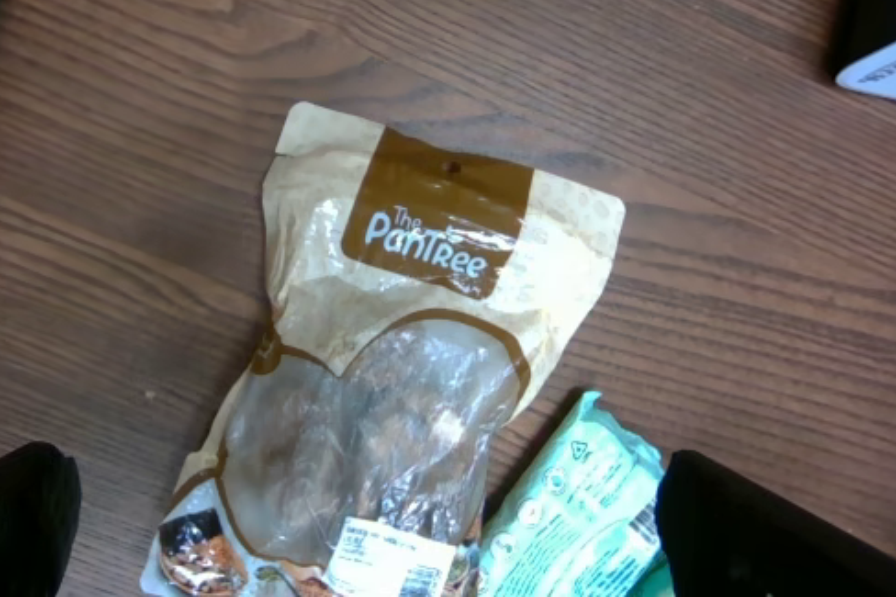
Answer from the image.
| the teal packet at x=571, y=540 in-plane gripper correction | right by 0.097 m, then down by 0.158 m |
| fingertip line-up move for the white label at x=388, y=563 | right by 0.012 m, then down by 0.148 m |
| end effector tip to the brown Pantree pouch distance | 0.164 m |
